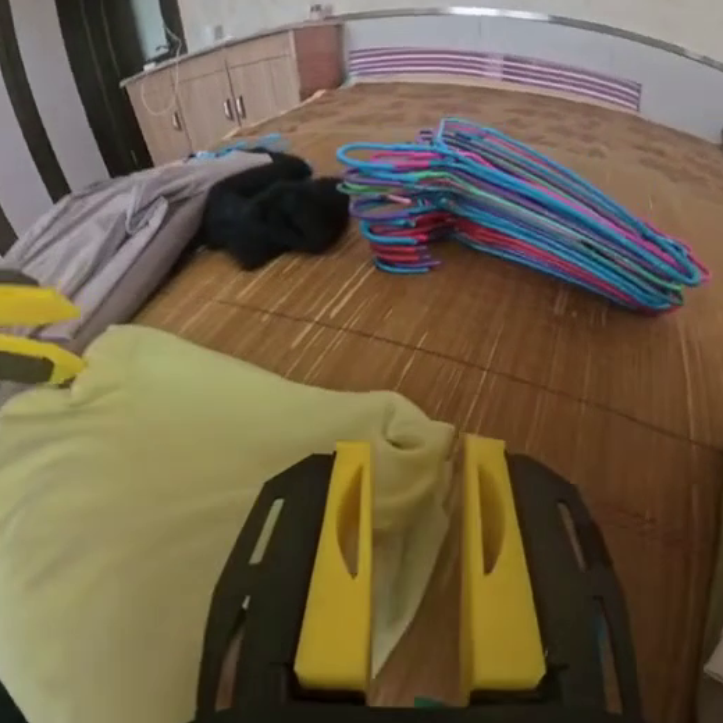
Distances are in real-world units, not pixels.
Operator: What's the spatial distance between pixel column 398, row 257 and pixel column 655, row 713?
Robot: ~496 mm
Operator: What's the spatial distance between pixel column 164, row 284 and pixel column 700, row 473?
Robot: ~687 mm
Operator: What's the spatial distance between pixel column 351, row 107 and pixel column 385, row 645?
Robot: ~1655 mm
Operator: Need depth of pixel column 348, row 118 from the camera.
Robot: ~1227 mm
Operator: How do pixel column 700, row 473 and pixel column 164, row 284 compare, which is closer to the camera?
Robot: Pixel column 700, row 473
